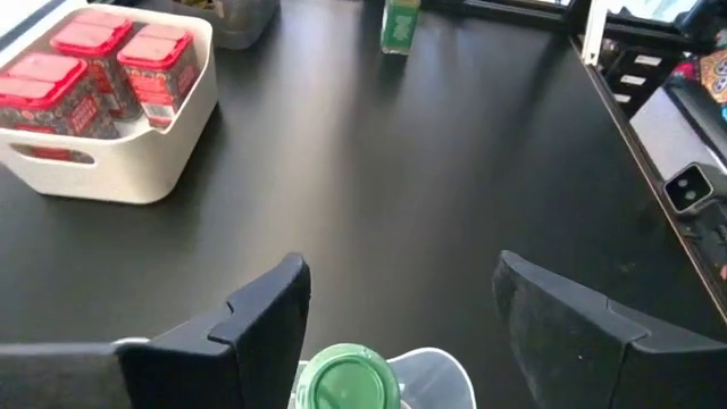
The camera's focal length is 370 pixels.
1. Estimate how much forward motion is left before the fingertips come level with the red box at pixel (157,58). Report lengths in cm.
About 26 cm along the axis.
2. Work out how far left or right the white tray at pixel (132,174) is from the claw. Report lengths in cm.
That's 20 cm left.
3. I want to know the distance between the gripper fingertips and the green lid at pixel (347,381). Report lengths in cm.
Roughly 7 cm.
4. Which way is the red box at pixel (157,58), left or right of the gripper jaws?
I'm going with left.
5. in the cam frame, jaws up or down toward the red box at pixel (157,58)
Up, in its own frame.
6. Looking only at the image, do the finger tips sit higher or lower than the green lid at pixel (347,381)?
In the image, the finger tips appear higher than the green lid at pixel (347,381).
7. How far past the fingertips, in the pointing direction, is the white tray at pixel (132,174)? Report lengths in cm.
Approximately 19 cm.
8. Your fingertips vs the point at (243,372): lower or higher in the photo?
In the photo, the fingertips appear higher than the point at (243,372).
